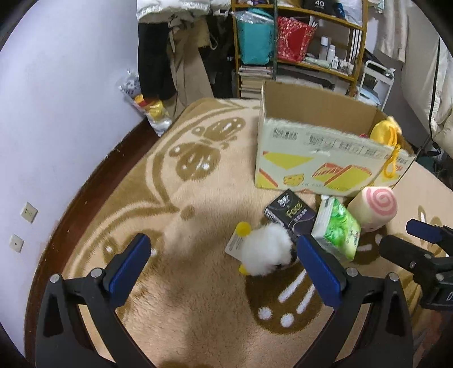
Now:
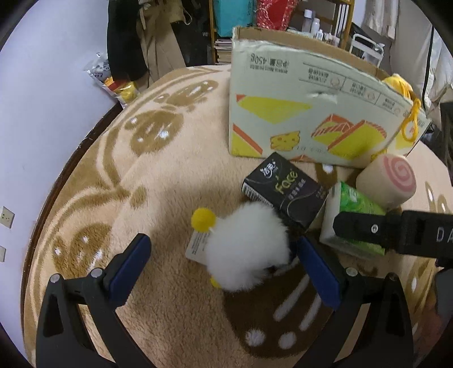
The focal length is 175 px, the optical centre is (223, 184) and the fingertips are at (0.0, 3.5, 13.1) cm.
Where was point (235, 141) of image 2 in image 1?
[260, 178]
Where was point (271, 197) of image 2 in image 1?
[283, 219]
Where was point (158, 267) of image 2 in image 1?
[202, 260]
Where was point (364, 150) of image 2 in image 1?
[353, 184]
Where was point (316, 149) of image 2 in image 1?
[315, 184]
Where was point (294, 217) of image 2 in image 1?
[297, 233]
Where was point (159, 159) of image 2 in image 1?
[203, 186]
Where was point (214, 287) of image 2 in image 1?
[240, 274]
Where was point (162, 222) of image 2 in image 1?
[208, 230]
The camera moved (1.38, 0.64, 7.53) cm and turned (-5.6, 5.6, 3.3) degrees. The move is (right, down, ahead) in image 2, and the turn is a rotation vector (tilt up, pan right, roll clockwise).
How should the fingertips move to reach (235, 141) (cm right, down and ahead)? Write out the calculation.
Match in image 1: (260, 178)
Lens distortion: too large to triangulate
Estimated depth ≈ 15.4 cm
Right of the camera = (x - centre x) · depth / focal length = (235 - 223) · 15.4 / 175 = 1.1 cm
Down from the camera = (y - centre y) · depth / focal length = (141 - 184) · 15.4 / 175 = -3.8 cm
From the fingertips = (right, down, depth) - fingertips = (1.1, -3.8, 15.4) - (0.0, 3.5, 13.1) = (1.1, -7.3, 2.3) cm
Between the fingers? no
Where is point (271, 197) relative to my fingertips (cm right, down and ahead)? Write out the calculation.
Match in image 1: (283, 219)
Lens distortion: small
Corrected for the turn = (283, 219) rotated by (5.6, -5.6, -3.3) degrees = (265, 198)
Disparity in x = 265 - 271 = -6 px, too small to triangulate
Estimated depth ≈ 12.9 cm
Right of the camera = (x - centre x) · depth / focal length = (271 - 223) · 12.9 / 175 = 3.5 cm
Down from the camera = (y - centre y) · depth / focal length = (197 - 184) · 12.9 / 175 = 1.0 cm
From the fingertips = (right, down, depth) - fingertips = (3.5, 1.0, 12.9) - (0.0, 3.5, 13.1) = (3.5, -2.5, -0.2) cm
Between the fingers? no
